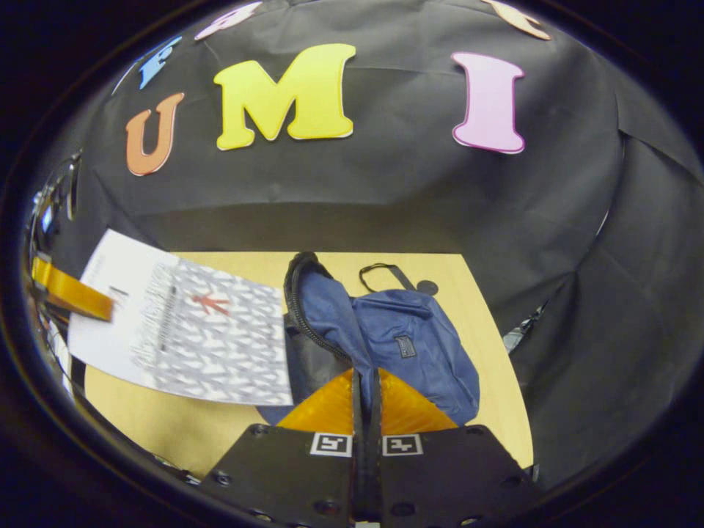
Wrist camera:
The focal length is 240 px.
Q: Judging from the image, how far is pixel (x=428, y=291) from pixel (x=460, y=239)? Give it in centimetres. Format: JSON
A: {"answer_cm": 20.6}
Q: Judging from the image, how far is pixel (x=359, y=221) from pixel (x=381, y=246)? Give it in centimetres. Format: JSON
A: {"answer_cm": 11.7}
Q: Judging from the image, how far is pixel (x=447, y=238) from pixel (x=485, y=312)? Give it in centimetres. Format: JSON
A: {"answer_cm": 25.5}
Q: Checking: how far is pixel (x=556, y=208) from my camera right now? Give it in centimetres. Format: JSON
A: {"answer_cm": 48.7}
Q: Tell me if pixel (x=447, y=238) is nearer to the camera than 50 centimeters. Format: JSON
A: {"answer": false}
